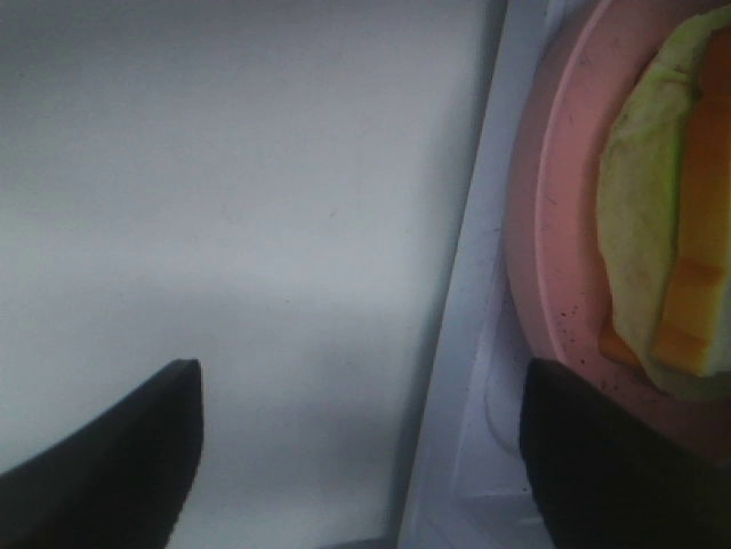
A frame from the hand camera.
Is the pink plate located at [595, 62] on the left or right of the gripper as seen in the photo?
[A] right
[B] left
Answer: [A]
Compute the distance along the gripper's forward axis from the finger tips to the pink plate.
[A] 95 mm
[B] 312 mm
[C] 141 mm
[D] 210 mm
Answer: [C]
